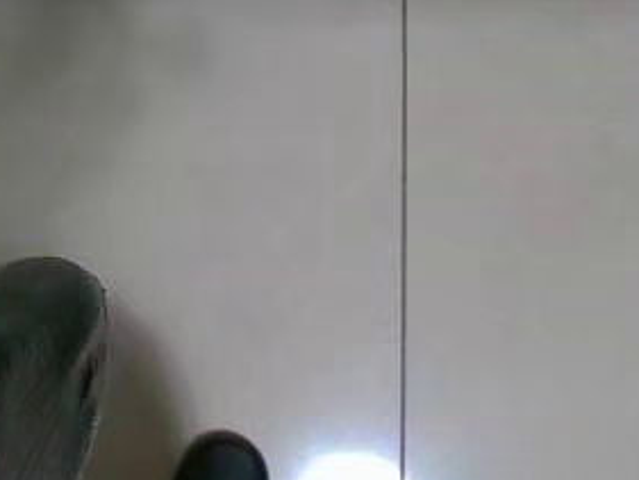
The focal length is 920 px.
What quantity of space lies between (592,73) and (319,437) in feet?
1.149

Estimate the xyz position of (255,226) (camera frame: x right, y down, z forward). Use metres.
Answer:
(-0.047, -0.010, 0.680)

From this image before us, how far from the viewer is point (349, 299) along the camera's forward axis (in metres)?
0.682

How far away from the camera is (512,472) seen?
681 mm

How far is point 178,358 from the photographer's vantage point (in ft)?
2.192

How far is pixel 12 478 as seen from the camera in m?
0.075

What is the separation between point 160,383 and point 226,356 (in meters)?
0.051

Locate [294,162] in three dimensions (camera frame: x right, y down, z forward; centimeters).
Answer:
(-1.9, -5.8, 68.6)

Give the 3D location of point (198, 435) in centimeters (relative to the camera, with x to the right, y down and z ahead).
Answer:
(-8.7, 14.2, 66.6)

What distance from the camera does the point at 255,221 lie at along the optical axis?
68.1 cm

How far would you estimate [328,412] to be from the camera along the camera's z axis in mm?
674

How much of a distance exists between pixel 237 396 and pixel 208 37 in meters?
0.268

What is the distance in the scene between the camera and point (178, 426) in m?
0.666

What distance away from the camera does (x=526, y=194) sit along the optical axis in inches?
27.55

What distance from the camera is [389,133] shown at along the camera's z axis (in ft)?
2.277

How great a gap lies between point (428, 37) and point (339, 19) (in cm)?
7.0

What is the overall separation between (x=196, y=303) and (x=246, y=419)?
3.62 inches

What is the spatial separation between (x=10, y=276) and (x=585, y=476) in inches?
25.98
